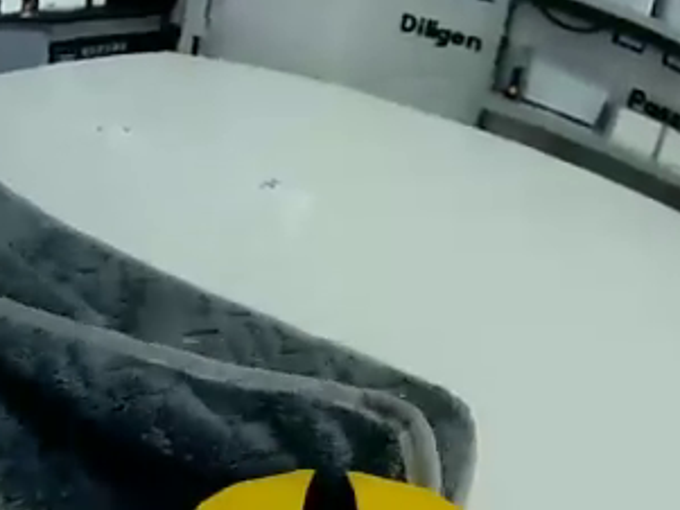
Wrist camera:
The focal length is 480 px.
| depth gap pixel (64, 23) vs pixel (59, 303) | 65 in |
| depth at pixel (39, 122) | 19 in |
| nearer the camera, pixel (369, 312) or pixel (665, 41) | pixel (369, 312) |
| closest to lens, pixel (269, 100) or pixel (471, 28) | pixel (269, 100) |
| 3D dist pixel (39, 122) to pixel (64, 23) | 77 in |
